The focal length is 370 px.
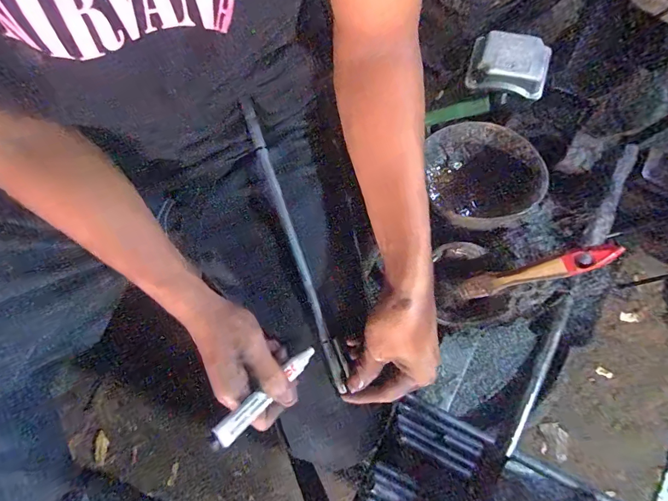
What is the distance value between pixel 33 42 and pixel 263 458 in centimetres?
111.6

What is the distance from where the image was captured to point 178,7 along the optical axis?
0.236m

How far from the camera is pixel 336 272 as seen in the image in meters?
0.400

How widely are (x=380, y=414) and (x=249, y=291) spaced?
19.8cm

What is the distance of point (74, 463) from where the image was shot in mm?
612

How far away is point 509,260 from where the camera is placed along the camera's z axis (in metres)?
0.385

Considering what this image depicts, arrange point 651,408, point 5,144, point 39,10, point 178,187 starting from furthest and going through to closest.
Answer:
point 651,408 → point 178,187 → point 5,144 → point 39,10

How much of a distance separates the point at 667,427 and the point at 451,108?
0.514 metres

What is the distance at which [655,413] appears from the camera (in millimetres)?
555

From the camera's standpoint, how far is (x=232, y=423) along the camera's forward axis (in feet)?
0.984

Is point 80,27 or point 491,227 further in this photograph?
point 491,227

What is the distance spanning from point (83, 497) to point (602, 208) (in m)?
0.843

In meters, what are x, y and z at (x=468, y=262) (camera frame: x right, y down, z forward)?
(0.137, 0.012, 0.405)

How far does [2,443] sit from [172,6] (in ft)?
2.101

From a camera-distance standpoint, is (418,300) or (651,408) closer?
(418,300)

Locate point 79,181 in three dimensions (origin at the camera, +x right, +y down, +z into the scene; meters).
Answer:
(-0.231, -0.063, 0.318)

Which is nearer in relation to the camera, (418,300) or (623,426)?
(418,300)

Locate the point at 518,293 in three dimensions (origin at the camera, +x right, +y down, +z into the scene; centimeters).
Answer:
(17.5, 4.2, 38.0)

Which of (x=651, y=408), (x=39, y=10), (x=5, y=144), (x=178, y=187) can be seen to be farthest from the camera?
(x=651, y=408)

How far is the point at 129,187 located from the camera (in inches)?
13.85

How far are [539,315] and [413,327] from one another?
13.1cm

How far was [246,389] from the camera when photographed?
1.065 feet

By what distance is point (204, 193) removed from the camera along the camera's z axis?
0.391 meters
